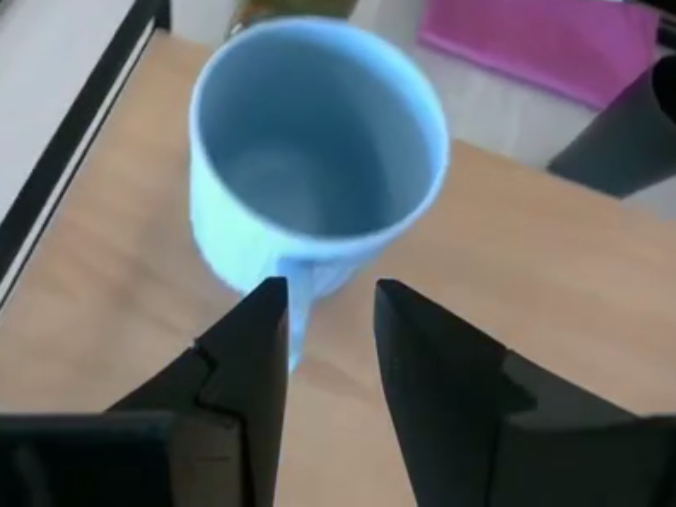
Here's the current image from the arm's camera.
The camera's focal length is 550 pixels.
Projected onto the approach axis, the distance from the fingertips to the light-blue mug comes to 0.135 meters.
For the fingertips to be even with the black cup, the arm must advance 0.297 meters.
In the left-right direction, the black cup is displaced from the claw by 0.237 meters to the right.
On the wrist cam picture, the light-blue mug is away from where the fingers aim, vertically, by 0.011 meters up.
